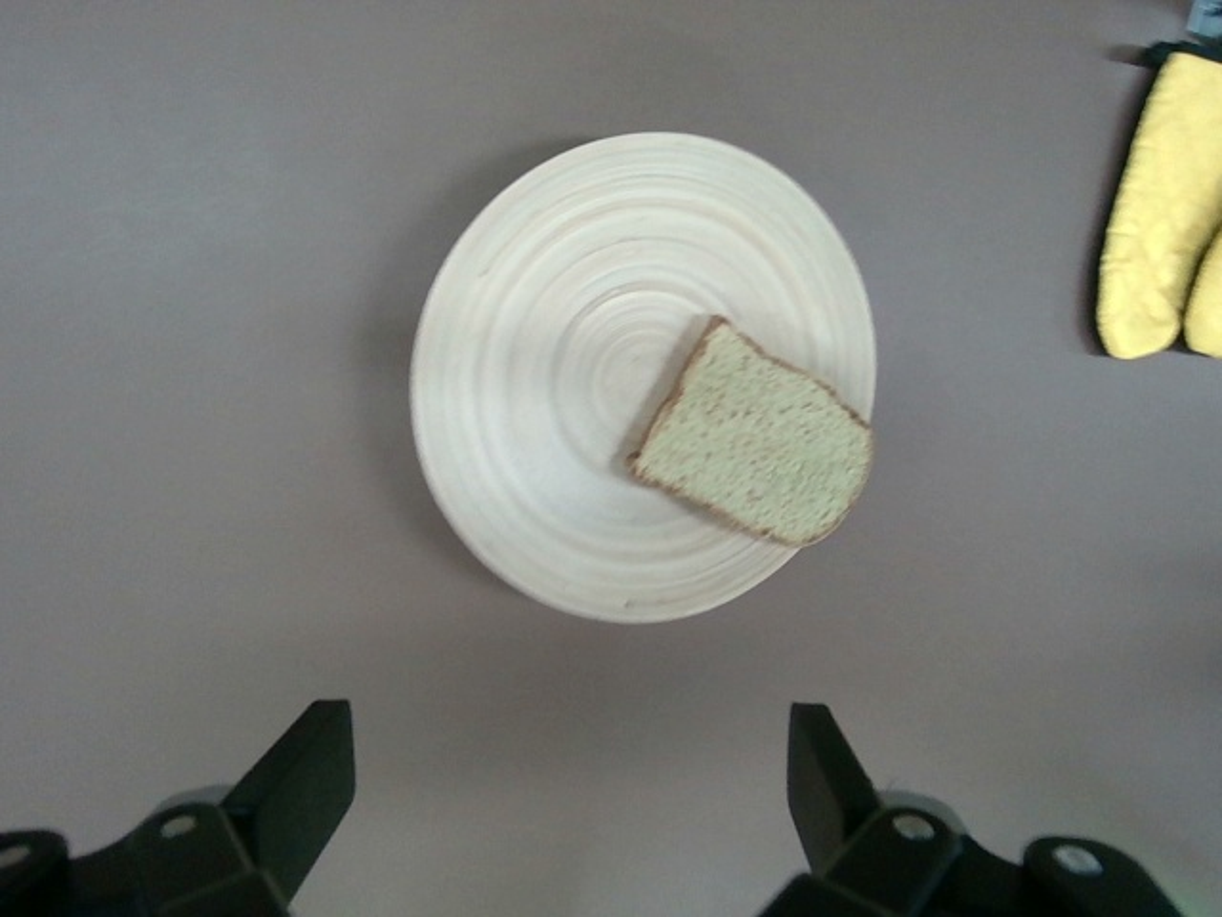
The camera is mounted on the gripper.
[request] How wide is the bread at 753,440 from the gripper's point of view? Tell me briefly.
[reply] About 142 millimeters, judging by the image.
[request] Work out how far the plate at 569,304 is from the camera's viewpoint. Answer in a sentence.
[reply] I'd say 459 millimeters.
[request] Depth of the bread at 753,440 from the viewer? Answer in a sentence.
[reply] The bread at 753,440 sits about 488 millimeters away.
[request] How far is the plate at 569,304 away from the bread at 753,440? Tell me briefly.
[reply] Roughly 148 millimeters.
